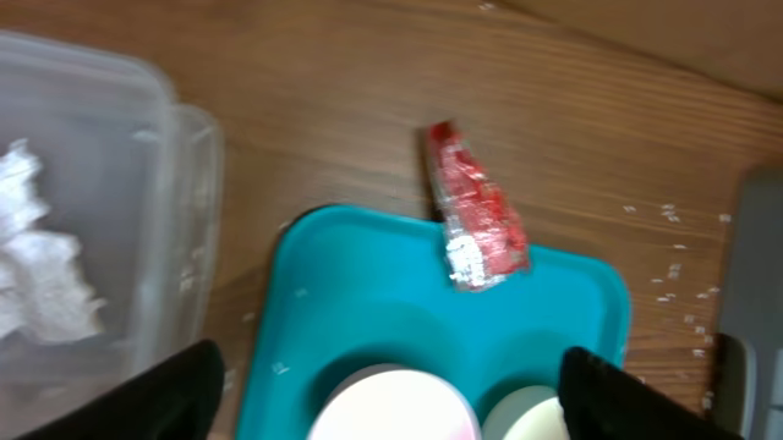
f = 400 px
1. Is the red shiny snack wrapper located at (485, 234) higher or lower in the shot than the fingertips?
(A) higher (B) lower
(A) higher
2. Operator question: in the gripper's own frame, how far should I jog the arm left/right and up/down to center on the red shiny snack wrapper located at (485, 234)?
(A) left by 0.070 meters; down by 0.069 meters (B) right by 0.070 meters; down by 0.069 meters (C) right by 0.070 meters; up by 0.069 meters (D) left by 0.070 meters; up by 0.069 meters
(B) right by 0.070 meters; down by 0.069 meters
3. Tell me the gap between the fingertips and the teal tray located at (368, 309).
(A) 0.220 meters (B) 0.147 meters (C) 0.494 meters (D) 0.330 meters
(A) 0.220 meters
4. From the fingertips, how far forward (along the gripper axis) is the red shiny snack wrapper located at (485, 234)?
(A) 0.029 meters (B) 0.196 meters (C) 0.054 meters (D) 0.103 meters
(B) 0.196 meters
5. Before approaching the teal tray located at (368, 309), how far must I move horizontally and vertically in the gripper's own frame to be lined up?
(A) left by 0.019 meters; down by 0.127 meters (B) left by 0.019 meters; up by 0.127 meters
(A) left by 0.019 meters; down by 0.127 meters
